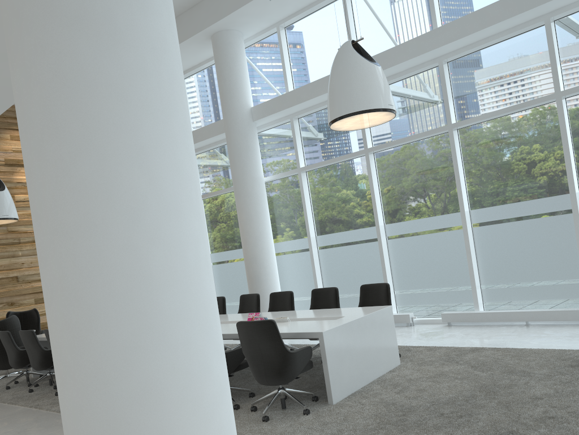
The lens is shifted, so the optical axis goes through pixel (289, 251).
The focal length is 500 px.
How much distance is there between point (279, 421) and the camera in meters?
4.70

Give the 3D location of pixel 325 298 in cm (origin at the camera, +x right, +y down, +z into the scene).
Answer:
(53, 67, 730)

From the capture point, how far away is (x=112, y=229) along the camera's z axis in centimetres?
173

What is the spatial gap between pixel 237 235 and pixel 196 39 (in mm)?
4227

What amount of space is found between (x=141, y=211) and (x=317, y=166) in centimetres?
822

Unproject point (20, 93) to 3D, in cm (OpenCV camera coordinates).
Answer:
(-97, -57, 181)

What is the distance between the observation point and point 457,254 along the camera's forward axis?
326 inches

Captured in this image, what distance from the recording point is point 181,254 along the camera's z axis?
185 cm

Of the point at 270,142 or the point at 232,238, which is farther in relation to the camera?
the point at 232,238

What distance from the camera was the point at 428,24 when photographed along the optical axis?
8235 mm

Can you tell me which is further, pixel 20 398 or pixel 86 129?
pixel 20 398

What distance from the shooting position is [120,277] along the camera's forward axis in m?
1.73

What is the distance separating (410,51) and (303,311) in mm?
4446

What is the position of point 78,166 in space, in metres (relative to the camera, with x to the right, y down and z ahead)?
(-0.73, -0.29, 1.72)

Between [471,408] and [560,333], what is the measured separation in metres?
2.97

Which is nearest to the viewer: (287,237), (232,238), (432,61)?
(432,61)

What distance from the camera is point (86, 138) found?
67.8 inches

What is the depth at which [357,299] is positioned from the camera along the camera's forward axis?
31.7 feet

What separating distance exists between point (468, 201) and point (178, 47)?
6.90 meters

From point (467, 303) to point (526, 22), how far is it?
4.26m

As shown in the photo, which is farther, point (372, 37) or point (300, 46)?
point (300, 46)

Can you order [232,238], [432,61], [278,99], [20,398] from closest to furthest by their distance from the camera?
[20,398]
[432,61]
[278,99]
[232,238]

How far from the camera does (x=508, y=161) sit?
7.61m
